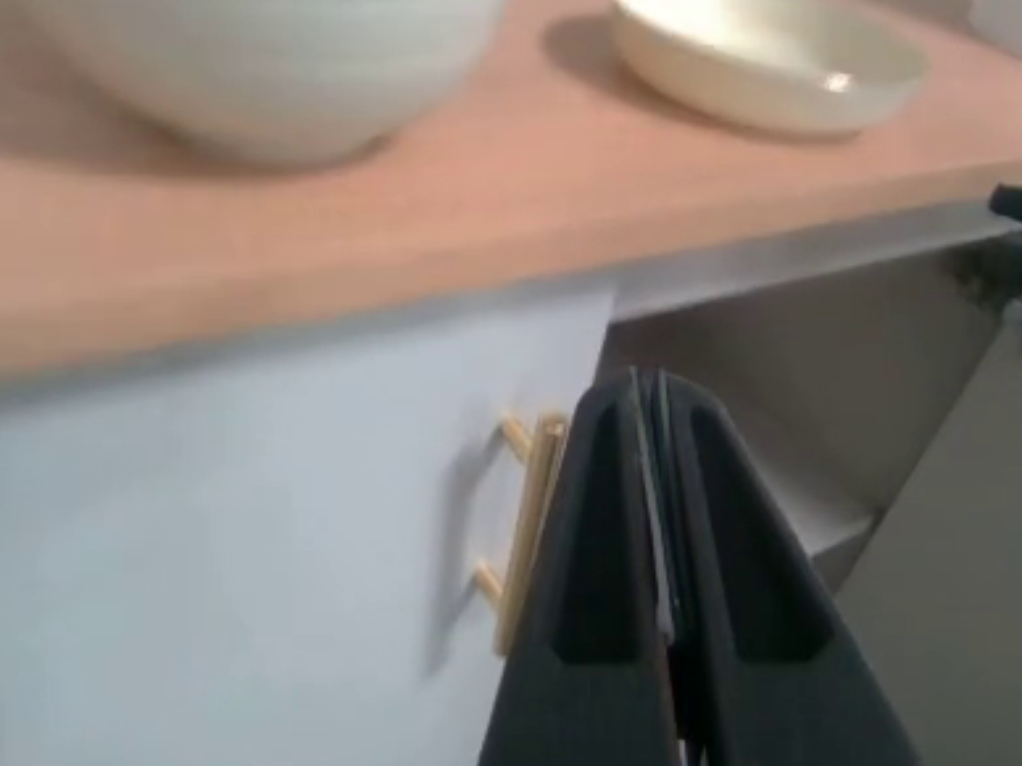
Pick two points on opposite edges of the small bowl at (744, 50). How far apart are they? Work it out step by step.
True size ≈ 12.7 cm
Edges: (615, 20), (915, 91)
Size in pixels = √((915 − 615)² + (91 − 20)²) = 308 px
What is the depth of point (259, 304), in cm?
22.7
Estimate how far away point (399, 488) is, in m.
0.326
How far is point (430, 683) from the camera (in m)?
0.444
